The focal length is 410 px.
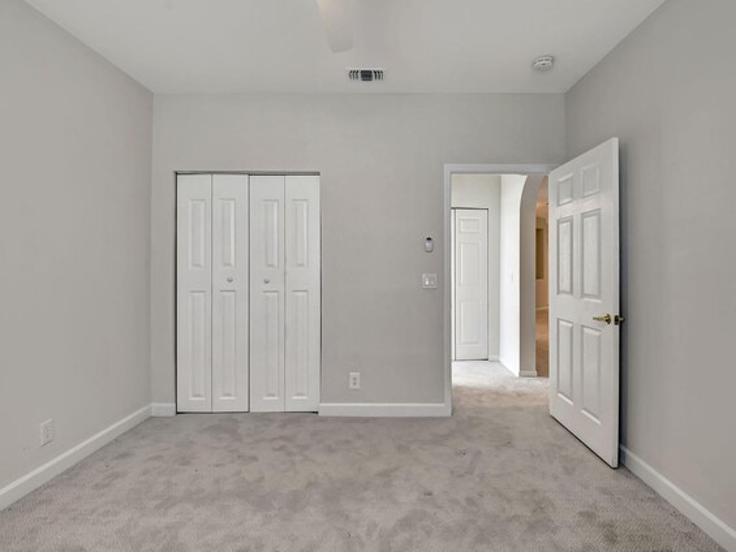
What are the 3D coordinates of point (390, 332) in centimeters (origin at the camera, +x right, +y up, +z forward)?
(18, -45, 328)

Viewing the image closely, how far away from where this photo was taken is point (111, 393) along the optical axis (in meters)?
2.90

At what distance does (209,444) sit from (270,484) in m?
0.75

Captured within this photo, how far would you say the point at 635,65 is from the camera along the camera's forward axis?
91.2 inches

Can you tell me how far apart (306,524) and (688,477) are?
1.82 metres

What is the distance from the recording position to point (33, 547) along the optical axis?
5.92ft

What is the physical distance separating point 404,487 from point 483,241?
3592 mm

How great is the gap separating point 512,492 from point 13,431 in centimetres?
257

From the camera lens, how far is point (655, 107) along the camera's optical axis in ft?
7.01

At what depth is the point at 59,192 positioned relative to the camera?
96.3 inches

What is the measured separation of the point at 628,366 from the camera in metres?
2.37

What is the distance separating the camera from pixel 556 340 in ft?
9.84

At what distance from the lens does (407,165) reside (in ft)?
10.7

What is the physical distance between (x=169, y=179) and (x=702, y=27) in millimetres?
3457

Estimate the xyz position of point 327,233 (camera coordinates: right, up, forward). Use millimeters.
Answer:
(-315, 335, 3298)

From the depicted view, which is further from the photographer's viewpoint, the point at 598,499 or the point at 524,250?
the point at 524,250

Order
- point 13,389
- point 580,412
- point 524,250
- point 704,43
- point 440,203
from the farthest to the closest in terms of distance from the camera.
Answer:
1. point 524,250
2. point 440,203
3. point 580,412
4. point 13,389
5. point 704,43

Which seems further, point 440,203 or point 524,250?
point 524,250

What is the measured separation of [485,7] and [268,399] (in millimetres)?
3039

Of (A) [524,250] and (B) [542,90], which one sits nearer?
(B) [542,90]

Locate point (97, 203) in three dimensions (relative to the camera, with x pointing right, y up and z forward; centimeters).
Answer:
(-174, 47, 275)

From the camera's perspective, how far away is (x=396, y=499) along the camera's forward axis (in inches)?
82.5

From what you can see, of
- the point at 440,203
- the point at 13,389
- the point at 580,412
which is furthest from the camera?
the point at 440,203
